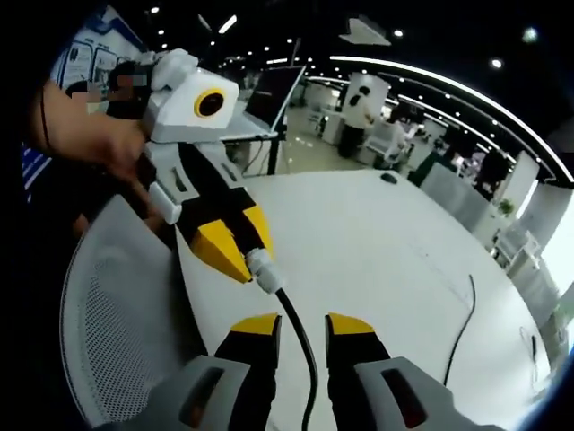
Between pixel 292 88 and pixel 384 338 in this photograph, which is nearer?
pixel 384 338

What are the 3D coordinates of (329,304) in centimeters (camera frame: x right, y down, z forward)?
(6.0, 14.4, 31.3)

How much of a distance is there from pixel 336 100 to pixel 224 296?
575.7cm

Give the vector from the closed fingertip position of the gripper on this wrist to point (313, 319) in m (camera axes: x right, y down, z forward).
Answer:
(0.025, 0.097, 0.161)

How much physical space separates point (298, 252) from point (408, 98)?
249.25 inches

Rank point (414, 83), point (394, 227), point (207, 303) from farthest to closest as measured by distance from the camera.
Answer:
point (414, 83) → point (394, 227) → point (207, 303)

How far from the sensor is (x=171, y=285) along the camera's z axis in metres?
0.274

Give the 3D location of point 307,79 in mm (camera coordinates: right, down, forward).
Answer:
(348, -4380, 4554)

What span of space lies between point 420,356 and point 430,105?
6.471m

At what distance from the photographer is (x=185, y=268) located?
0.301m

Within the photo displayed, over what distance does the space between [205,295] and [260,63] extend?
5.900 meters

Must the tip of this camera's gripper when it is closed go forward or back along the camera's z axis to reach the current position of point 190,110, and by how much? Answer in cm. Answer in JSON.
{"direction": "back", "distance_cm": 2.2}

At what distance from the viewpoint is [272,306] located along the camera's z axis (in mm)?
290

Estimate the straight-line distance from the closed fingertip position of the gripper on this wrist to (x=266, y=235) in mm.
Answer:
61

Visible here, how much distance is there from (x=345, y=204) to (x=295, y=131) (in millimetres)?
4434

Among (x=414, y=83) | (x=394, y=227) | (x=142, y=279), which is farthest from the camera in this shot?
(x=414, y=83)

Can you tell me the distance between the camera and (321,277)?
0.357 metres

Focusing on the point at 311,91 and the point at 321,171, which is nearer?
the point at 321,171

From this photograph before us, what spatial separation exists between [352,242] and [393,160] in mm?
2956

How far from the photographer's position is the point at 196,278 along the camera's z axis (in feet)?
0.960

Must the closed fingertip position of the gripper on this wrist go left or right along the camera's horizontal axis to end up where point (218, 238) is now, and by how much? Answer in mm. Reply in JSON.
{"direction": "left", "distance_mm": 53}

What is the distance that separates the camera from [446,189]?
2.838ft

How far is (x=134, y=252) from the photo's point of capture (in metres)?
0.213

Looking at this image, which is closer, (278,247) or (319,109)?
(278,247)

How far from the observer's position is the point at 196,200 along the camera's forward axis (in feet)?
0.387

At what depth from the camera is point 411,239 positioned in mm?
531

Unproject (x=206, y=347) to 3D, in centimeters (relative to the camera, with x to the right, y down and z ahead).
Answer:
(-12.8, 17.8, 21.0)
